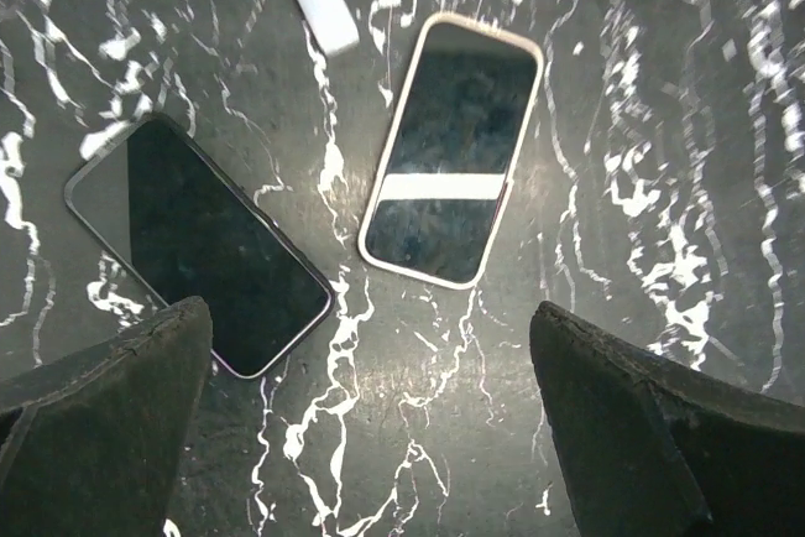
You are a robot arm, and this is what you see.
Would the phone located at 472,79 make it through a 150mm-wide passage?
Yep.
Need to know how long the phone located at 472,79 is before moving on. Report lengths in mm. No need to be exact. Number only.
152
